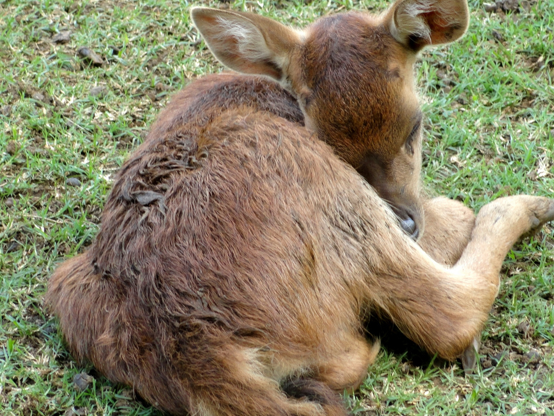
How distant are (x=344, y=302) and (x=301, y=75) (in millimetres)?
1314

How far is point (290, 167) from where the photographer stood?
14.5 feet

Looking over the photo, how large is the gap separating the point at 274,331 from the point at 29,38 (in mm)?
3903

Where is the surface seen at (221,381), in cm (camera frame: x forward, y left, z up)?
(395, 25, -78)

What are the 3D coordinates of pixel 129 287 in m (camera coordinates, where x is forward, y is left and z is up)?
(4.24, 0.71, -0.38)

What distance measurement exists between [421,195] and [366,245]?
0.99 m

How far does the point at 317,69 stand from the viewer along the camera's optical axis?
15.5 ft

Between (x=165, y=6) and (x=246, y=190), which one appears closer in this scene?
(x=246, y=190)

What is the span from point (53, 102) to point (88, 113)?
290 mm

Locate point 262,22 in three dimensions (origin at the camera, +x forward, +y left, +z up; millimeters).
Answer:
(4858, 82, 1035)

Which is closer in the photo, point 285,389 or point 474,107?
point 285,389

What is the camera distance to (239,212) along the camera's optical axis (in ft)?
14.0

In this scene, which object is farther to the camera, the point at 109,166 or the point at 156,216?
the point at 109,166

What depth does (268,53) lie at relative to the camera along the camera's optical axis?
4.97 meters

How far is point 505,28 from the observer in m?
6.71

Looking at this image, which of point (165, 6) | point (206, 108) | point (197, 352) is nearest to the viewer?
point (197, 352)

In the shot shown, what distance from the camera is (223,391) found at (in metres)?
3.95

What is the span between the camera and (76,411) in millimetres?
4394

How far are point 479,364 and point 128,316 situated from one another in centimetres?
186

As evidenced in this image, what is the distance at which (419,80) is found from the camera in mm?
6508

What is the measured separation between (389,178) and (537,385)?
4.35 ft

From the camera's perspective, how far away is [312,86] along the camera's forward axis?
4734 mm

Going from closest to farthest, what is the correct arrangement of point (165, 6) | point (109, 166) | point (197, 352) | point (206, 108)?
point (197, 352)
point (206, 108)
point (109, 166)
point (165, 6)
